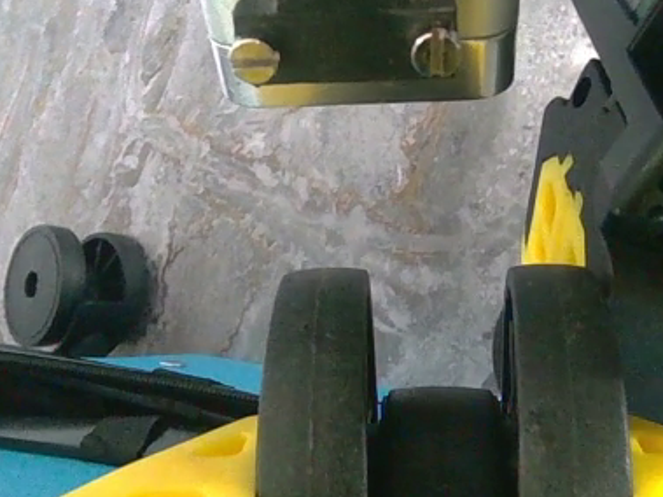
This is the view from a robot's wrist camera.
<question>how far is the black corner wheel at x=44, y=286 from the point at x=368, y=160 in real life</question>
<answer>Approximately 16.6 cm.</answer>
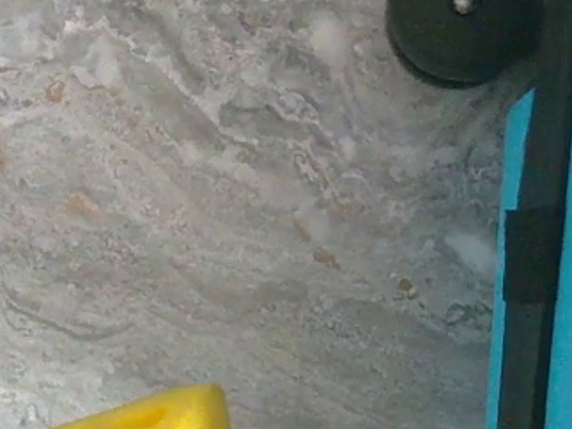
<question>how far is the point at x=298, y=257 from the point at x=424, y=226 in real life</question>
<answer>Approximately 5.2 cm.</answer>
